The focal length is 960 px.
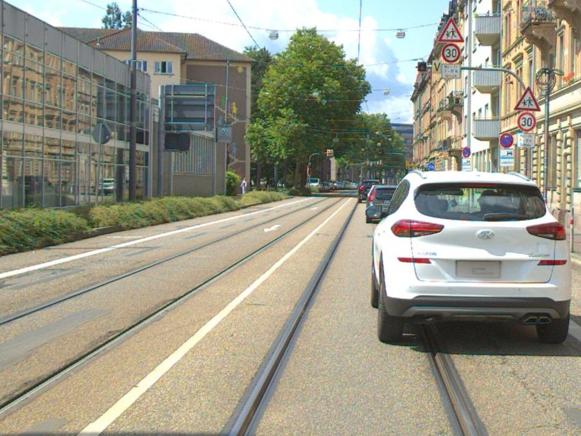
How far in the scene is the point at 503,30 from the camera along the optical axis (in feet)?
169

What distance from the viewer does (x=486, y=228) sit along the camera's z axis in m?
8.24

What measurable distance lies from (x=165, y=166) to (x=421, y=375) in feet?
179

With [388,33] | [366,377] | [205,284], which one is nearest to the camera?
[366,377]

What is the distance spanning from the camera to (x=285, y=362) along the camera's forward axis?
8708mm

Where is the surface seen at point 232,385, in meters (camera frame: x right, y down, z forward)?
(-0.43, 1.21, 7.47)

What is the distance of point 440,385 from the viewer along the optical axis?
755 centimetres

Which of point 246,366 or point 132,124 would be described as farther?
point 132,124

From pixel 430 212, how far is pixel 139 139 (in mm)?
49840

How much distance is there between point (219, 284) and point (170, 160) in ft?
160

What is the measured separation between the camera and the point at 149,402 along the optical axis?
686 cm

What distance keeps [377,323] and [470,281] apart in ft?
8.42

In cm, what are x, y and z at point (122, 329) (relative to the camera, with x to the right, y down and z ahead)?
(-174, 110, 1036)

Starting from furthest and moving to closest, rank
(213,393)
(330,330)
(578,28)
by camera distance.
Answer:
(578,28) > (330,330) > (213,393)

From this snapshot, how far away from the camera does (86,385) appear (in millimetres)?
7475

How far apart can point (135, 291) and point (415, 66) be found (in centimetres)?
1692

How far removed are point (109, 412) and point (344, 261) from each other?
1310 cm

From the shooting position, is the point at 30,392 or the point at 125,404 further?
the point at 30,392

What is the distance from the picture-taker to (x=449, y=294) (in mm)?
8259

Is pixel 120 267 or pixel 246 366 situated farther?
pixel 120 267

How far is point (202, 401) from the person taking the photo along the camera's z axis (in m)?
6.97

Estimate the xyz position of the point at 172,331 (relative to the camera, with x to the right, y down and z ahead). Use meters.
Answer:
(-1.19, 1.10, 10.08)

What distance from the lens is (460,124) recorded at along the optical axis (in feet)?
249
